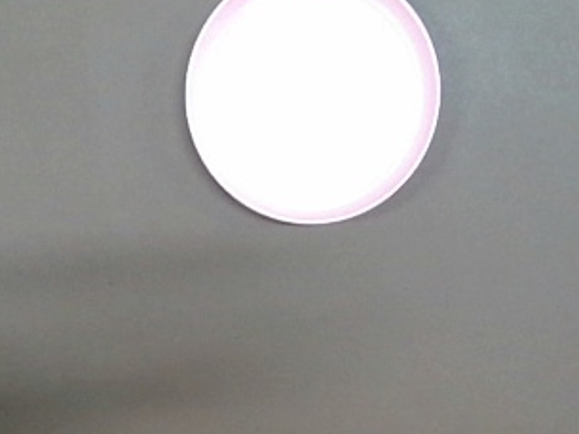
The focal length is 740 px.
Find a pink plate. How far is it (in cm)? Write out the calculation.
Location: (314, 71)
Opposite edges: (186, 91), (439, 91)
Size in the image = 439 − 186 = 253 px
Real size ≈ 19.5 cm
Distance from the camera = focal length × real size / size in the image = 740 × 19.5 / 253 = 57.0 cm
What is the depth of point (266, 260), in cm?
61.9
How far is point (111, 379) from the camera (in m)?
0.649
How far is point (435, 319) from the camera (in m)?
0.628
